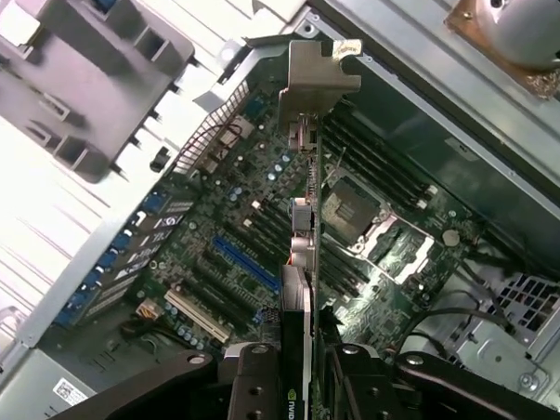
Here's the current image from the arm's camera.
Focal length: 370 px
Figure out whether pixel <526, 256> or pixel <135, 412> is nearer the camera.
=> pixel <135, 412>
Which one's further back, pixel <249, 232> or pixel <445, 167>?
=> pixel <249, 232>
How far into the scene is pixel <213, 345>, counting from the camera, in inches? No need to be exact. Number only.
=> 17
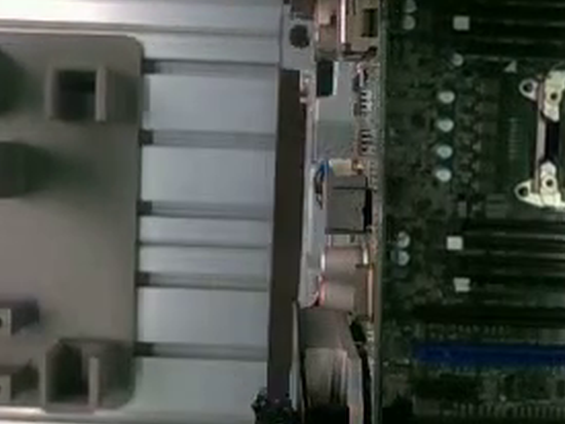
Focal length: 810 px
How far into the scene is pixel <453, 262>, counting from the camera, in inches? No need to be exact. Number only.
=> 17
